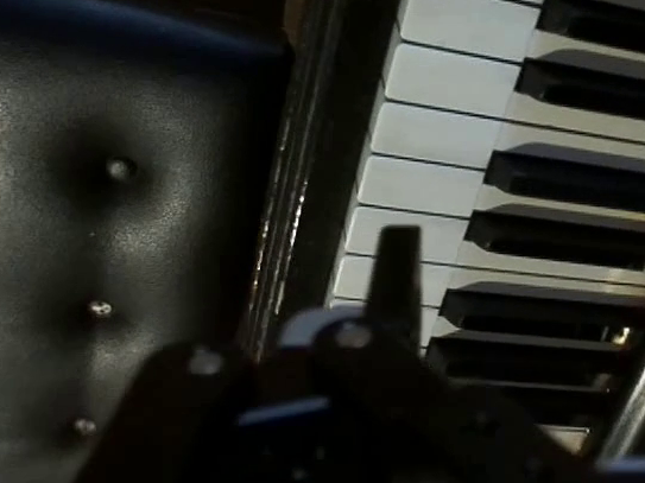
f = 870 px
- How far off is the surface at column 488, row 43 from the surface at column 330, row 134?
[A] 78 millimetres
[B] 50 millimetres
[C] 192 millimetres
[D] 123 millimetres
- A
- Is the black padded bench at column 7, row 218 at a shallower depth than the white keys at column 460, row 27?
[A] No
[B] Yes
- A
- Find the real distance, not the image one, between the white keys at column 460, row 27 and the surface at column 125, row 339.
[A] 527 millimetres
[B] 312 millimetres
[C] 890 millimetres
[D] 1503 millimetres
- A
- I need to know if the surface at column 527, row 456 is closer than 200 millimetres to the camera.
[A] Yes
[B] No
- A
